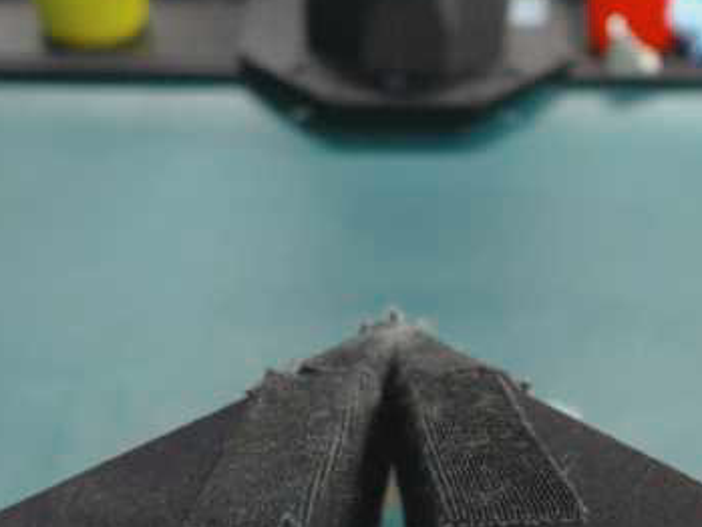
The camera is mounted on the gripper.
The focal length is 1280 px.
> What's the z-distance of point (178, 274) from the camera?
Somewhere near 682 mm.
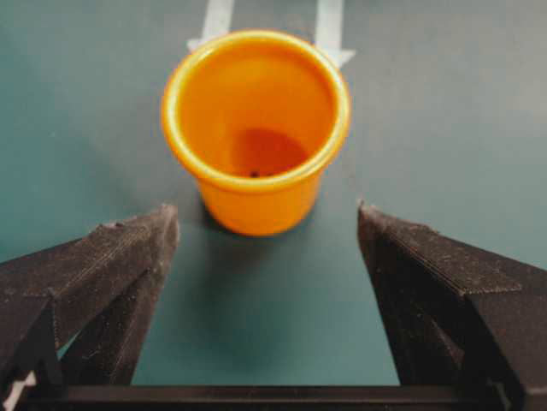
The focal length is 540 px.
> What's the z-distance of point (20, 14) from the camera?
Somewhere near 260 mm.
